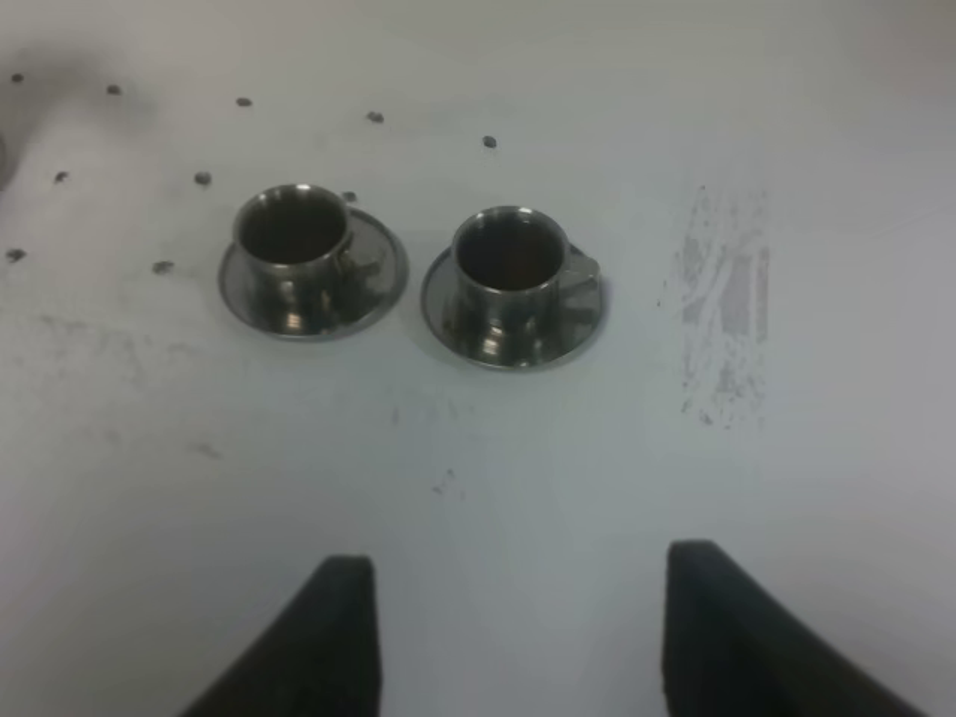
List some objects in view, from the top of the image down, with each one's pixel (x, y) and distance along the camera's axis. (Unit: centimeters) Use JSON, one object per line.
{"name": "metal cup", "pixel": [295, 241], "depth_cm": 46.4}
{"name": "metal cup", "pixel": [510, 262], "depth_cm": 45.0}
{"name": "metal saucer", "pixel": [377, 274], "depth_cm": 47.0}
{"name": "metal saucer", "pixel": [580, 315], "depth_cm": 45.0}

